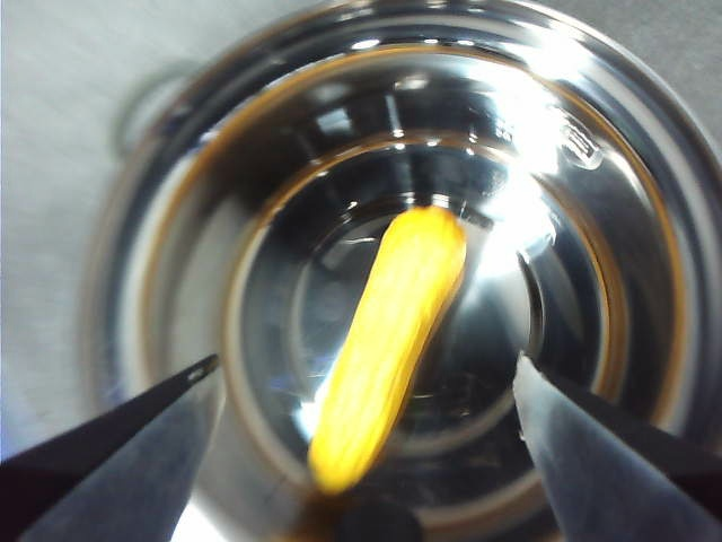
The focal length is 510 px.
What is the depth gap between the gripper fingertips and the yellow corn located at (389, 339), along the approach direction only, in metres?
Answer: 0.08 metres
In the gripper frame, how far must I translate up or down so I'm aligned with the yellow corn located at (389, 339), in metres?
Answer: 0.03 metres down
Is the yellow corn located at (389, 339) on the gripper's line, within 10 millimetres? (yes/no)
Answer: No
